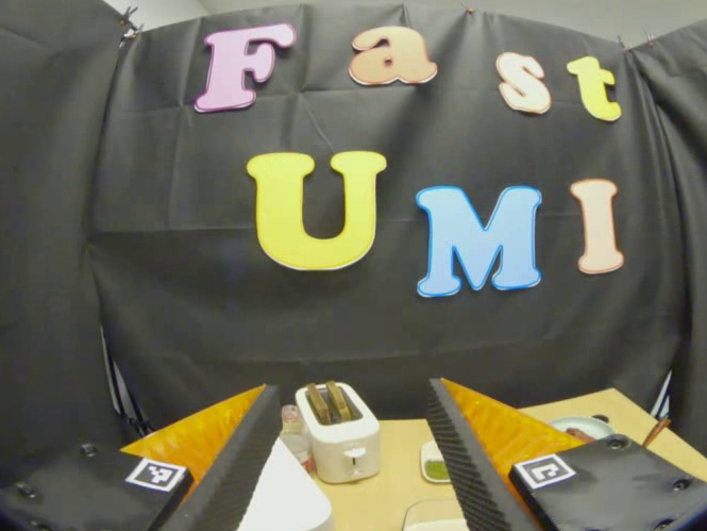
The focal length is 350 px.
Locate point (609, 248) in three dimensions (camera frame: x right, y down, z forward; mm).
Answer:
(804, -38, 842)

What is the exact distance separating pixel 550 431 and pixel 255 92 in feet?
3.433

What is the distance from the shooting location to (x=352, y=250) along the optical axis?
0.864 m

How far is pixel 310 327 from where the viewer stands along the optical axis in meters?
0.894

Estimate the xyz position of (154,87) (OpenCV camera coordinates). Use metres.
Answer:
(-0.656, -0.638, 0.819)

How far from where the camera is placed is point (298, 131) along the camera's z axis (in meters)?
0.848

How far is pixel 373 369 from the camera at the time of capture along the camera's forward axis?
0.915 metres

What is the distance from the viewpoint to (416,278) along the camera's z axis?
2.880 ft

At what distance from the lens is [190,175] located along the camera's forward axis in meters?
0.847

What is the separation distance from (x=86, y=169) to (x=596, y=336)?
68.29 inches

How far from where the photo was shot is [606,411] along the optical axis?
67.8 centimetres

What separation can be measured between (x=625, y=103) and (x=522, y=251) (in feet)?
2.624

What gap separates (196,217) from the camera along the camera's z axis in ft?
2.811

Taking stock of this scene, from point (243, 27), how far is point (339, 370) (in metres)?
1.290

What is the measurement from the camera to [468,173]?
851 millimetres

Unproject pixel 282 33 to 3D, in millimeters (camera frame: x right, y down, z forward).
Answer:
(-234, -842, 834)

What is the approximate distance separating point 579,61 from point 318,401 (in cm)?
143.3

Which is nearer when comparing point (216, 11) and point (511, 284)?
point (511, 284)

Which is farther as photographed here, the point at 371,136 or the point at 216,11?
the point at 216,11

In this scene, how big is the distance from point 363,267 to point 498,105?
0.663 meters

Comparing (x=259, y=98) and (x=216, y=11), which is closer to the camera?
(x=259, y=98)
